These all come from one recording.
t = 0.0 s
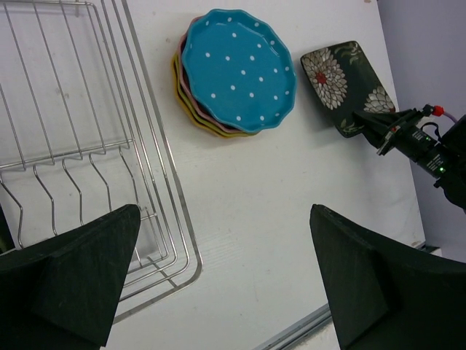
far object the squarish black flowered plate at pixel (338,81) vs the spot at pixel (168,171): squarish black flowered plate at pixel (338,81)
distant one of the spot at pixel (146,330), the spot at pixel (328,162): spot at pixel (328,162)
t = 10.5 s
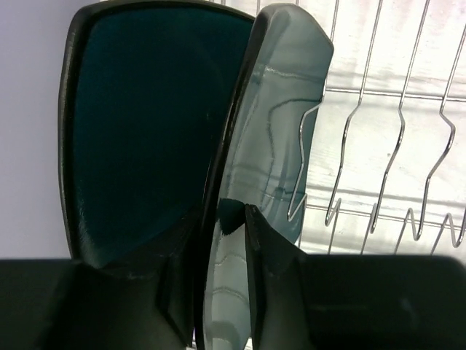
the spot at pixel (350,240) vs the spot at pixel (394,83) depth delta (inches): 2.4
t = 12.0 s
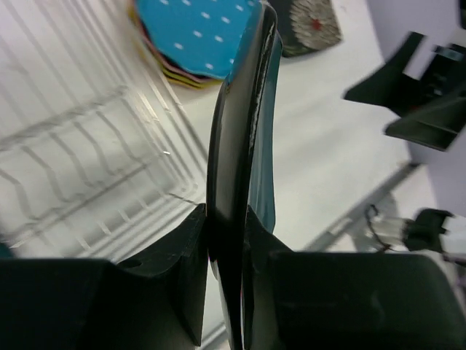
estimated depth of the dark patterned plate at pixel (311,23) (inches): 23.0
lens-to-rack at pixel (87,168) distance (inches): 15.2
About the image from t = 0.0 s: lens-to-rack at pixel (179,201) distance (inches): 17.3
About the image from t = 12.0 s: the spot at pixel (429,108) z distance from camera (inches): 11.9
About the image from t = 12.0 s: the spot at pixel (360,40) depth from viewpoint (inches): 27.9
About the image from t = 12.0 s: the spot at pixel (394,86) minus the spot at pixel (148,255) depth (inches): 11.8
